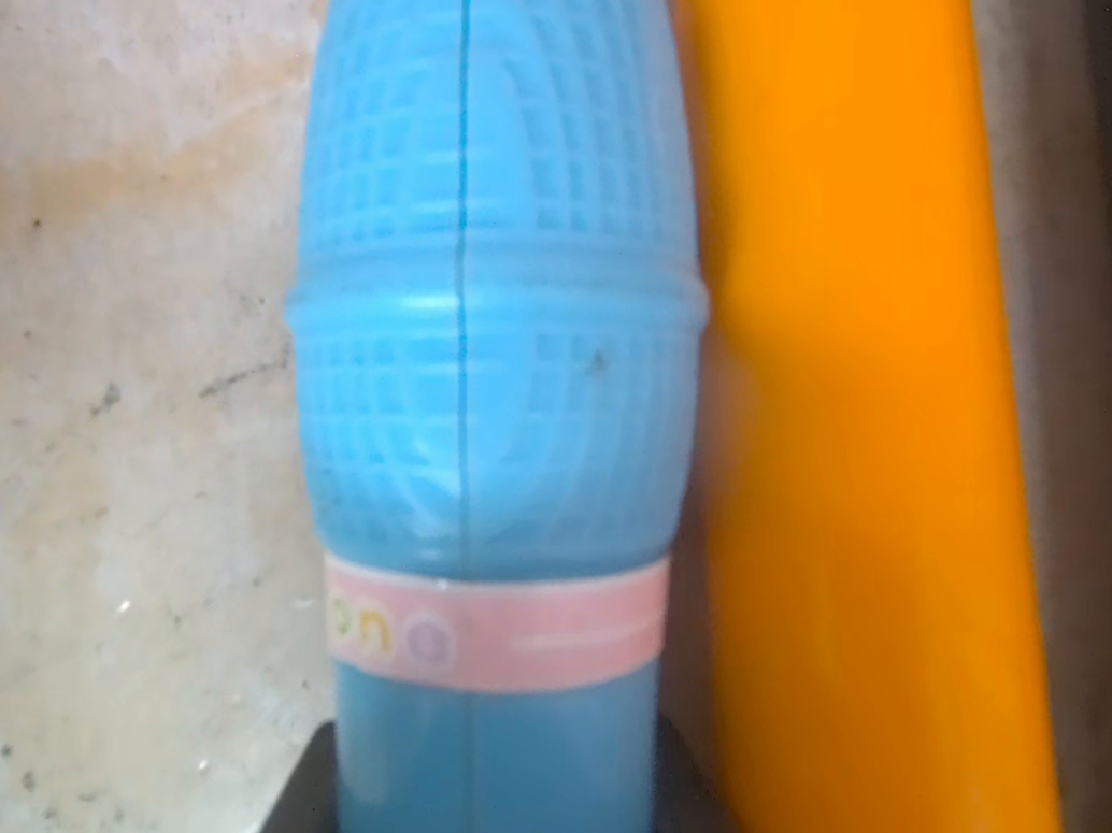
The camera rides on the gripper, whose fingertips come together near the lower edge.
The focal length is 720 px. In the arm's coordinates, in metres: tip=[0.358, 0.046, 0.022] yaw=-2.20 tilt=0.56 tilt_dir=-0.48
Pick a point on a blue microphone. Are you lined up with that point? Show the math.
Blue microphone: at (497, 219)
Spot straight below the gripper: (488, 786)
Error right in the picture ≈ 0.004 m
Error up in the picture ≈ 0.061 m
Picture right, in the arm's axes = (cos(yaw), sin(yaw)) = (cos(-2.20), sin(-2.20)) = (-0.589, -0.808)
Picture up, in the arm's axes = (-sin(yaw), cos(yaw)) = (0.808, -0.589)
Move = error right · picture right + error up · picture up = 0.004 · (-0.589, -0.808) + 0.061 · (0.808, -0.589) = (0.047, -0.039) m
New position = tip + move = (0.358, 0.046) + (0.047, -0.039) = (0.405, 0.007) m
Length of the move = √(0.047² + (-0.039)²) = 0.061 m
Lined up (within 0.02 m)? 0.061 ≥ 0.02, so no
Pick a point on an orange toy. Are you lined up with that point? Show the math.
Orange toy: at (855, 297)
Spot straight below the gripper: (488, 786)
Error right in the picture ≈ 0.040 m
Error up in the picture ≈ 0.057 m
Picture right, in the arm's axes = (cos(yaw), sin(yaw)) = (cos(-2.20), sin(-2.20)) = (-0.589, -0.808)
Picture up, in the arm's axes = (-sin(yaw), cos(yaw)) = (0.808, -0.589)
Move = error right · picture right + error up · picture up = 0.040 · (-0.589, -0.808) + 0.057 · (0.808, -0.589) = (0.022, -0.066) m
New position = tip + move = (0.358, 0.046) + (0.022, -0.066) = (0.380, -0.020) m
Length of the move = √(0.022² + (-0.066)²) = 0.070 m
Lined up (within 0.02 m)? 0.070 ≥ 0.02, so no
